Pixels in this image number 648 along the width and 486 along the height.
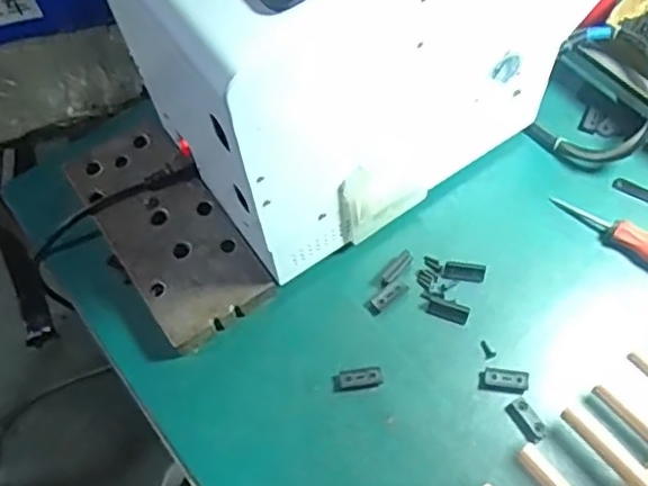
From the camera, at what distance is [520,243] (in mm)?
641

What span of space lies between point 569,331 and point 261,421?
0.895 feet

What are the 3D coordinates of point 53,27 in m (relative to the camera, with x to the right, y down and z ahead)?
(-0.421, -0.335, 1.076)

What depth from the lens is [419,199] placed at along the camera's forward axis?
2.108ft

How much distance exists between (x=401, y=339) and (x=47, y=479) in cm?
108.8

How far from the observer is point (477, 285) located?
617mm

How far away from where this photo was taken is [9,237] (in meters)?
1.665

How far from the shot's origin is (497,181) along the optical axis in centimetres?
67.1

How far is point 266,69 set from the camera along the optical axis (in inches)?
15.53

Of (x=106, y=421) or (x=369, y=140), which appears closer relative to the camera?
(x=369, y=140)

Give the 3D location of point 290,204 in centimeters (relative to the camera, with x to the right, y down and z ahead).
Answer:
(-2.5, -2.9, 51.2)

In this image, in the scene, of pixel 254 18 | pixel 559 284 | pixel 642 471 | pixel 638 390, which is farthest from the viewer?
pixel 559 284

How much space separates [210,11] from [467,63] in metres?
0.215

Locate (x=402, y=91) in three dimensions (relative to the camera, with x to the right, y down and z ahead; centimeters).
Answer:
(5.5, -10.6, 48.3)

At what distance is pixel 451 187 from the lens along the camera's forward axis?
2.187ft

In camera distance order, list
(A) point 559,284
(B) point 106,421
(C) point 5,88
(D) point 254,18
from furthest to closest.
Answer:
(B) point 106,421 > (C) point 5,88 > (A) point 559,284 > (D) point 254,18

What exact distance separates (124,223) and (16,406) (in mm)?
1020

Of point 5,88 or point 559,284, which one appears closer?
point 559,284

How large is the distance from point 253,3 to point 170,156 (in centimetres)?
29.5

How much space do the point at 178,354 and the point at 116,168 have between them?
203 mm

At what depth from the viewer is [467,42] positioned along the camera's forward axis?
19.44 inches

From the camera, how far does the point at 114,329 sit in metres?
0.625

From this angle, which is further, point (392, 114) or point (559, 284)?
point (559, 284)
